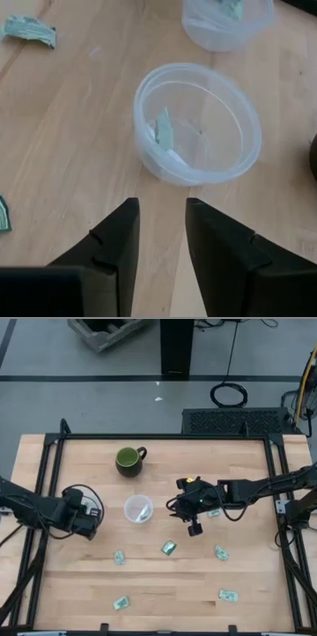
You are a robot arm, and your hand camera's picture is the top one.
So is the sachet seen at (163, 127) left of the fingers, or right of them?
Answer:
Right
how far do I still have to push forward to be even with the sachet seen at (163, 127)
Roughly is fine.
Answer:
11 cm
